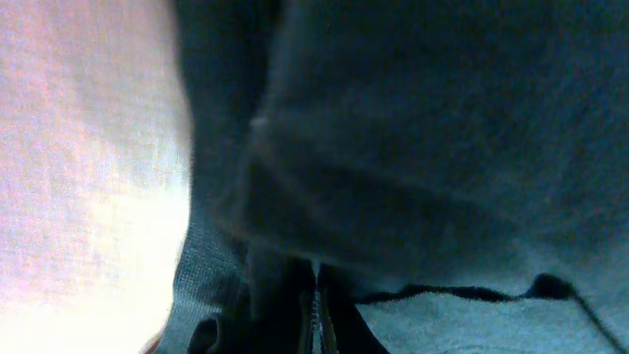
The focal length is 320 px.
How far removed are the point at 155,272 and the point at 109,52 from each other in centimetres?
6.2

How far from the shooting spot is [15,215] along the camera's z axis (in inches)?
3.31

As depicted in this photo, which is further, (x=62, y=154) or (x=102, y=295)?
(x=102, y=295)

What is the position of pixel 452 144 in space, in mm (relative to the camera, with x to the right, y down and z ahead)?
(36, -9, 84)

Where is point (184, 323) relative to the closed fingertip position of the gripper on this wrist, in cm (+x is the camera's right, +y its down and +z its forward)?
(-4.3, 1.4, 0.9)

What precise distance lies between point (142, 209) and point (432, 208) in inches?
3.14

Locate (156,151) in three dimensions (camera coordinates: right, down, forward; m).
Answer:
(-0.038, -0.006, 0.075)

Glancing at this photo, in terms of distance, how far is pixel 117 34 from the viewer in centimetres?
6.3

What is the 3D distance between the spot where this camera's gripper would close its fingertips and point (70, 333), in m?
0.09

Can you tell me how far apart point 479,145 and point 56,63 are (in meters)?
0.10

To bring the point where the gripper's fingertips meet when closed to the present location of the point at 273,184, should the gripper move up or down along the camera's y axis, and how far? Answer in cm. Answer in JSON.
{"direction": "up", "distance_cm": 3.2}

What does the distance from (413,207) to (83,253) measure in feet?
0.31

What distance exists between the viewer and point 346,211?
92 mm

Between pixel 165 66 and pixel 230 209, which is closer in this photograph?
pixel 165 66

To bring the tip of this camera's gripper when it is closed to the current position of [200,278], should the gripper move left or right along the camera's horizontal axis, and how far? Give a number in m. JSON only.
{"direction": "left", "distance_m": 0.034}

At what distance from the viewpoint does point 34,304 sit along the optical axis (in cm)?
10.1

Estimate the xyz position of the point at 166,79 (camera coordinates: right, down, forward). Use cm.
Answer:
(-3.1, -2.1, 6.6)

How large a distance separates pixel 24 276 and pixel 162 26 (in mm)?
89

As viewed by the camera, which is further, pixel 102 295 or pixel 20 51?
pixel 102 295

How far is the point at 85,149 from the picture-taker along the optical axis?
7.5cm

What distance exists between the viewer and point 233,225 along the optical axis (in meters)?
0.09

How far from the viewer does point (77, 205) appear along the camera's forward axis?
0.270 feet

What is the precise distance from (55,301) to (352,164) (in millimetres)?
103

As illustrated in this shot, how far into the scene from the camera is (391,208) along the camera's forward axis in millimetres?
92

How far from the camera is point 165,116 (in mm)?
70
